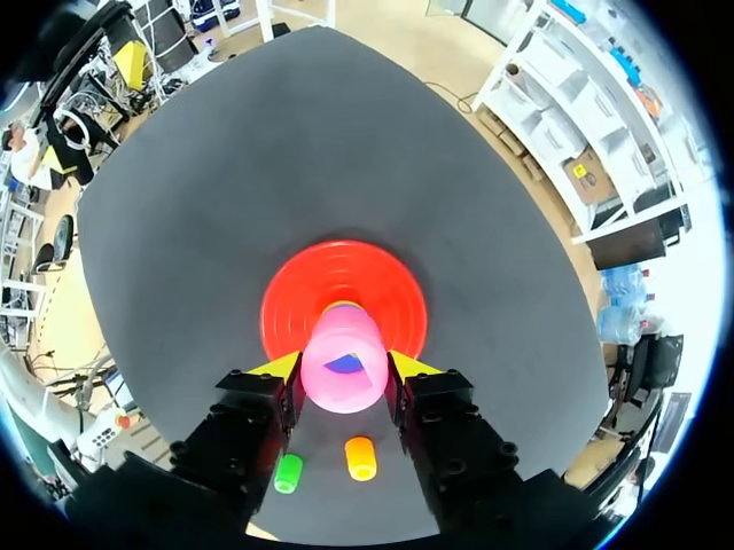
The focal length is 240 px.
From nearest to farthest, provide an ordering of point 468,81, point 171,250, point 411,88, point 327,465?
point 327,465, point 171,250, point 411,88, point 468,81

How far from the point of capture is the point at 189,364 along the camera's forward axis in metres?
0.230

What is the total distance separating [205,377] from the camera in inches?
9.03

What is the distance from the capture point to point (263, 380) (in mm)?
80

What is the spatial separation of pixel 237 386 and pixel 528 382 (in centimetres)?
35.6

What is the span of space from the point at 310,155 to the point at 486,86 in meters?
1.381

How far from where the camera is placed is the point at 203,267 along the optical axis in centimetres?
24.8

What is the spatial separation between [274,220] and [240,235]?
44 mm

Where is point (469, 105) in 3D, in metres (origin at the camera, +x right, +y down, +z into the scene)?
(0.729, -1.012, 1.138)

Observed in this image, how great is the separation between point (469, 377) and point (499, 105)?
1.465 metres

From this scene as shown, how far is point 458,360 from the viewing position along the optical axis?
0.812 feet

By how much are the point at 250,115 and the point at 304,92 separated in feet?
0.288

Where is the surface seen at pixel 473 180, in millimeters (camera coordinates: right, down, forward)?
(160, -116, 281)

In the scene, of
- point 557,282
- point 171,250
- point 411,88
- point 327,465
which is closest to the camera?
point 327,465

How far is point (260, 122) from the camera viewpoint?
279 mm

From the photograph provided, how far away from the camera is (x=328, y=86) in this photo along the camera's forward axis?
0.294 meters

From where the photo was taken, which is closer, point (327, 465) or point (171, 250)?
point (327, 465)

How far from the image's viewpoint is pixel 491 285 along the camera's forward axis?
26.2 centimetres

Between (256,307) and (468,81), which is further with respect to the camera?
(468,81)

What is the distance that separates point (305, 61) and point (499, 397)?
1.977 feet

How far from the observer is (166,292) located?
9.46 inches

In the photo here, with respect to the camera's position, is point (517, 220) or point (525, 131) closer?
point (517, 220)

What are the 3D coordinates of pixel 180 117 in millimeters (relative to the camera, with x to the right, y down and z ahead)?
(-297, -259, 277)
